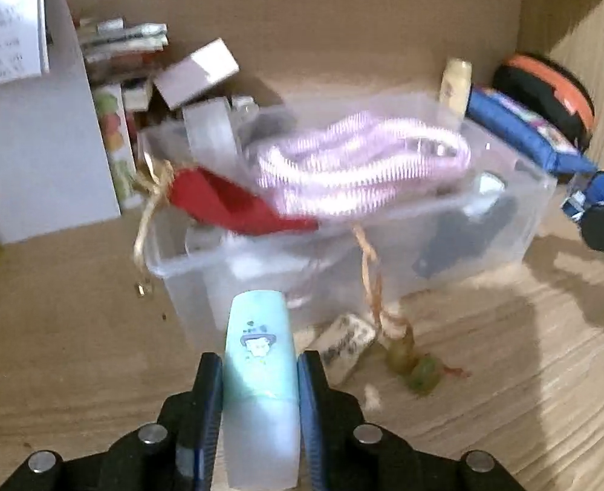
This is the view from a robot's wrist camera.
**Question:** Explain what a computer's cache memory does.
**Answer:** Cache memory keeps frequently used data close to the processor so it can be accessed quickly.

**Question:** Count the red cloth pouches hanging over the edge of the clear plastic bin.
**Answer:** There is one red pouch.

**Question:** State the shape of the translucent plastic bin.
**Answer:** It is rectangular, with an open top.

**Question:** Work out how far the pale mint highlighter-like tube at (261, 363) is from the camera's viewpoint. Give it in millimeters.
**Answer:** 112 millimeters

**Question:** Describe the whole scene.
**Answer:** A black gripper holds an object in front of a cluttered wooden shelf or desk. Behind it is a translucent plastic bin with a coiled lilac cord and a red pouch with a gold tie. Papers and small boxes sit to the left, while a blue case and a black and orange case are at the right.

